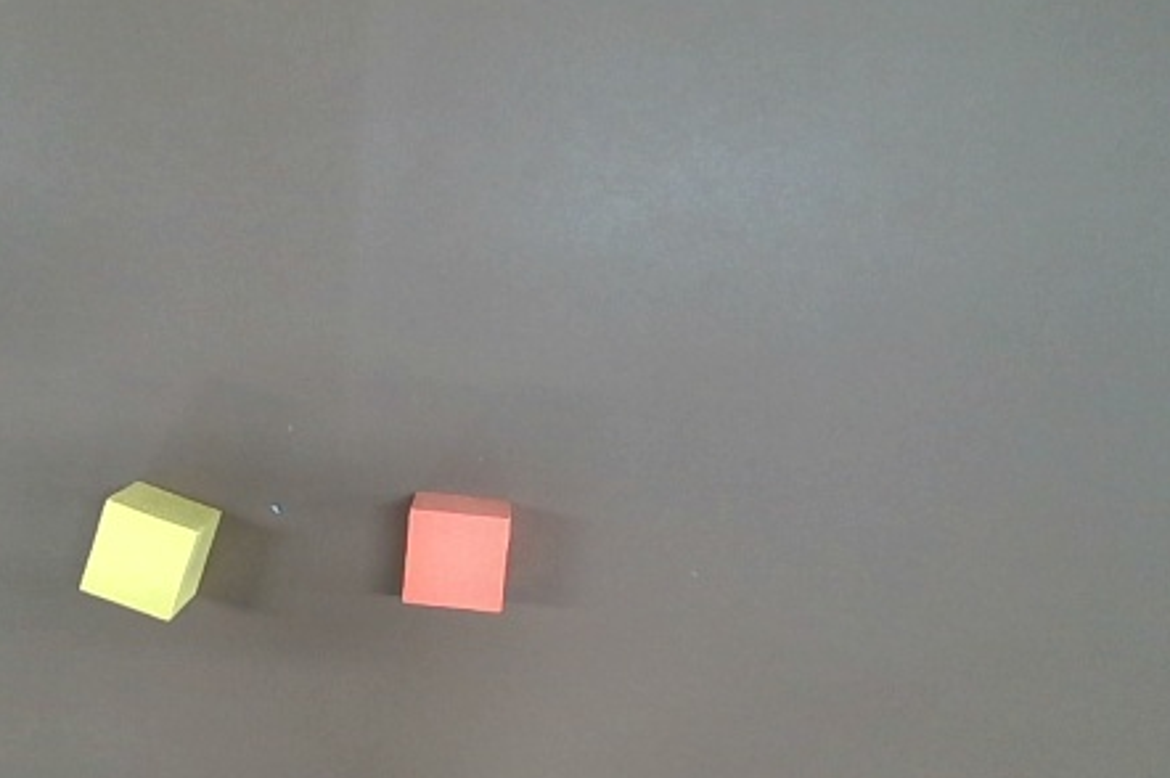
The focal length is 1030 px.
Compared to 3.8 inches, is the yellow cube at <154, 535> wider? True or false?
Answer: False
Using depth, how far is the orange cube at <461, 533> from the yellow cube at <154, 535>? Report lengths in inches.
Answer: Approximately 7.4 inches
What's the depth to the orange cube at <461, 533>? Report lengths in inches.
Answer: Approximately 24.5 inches
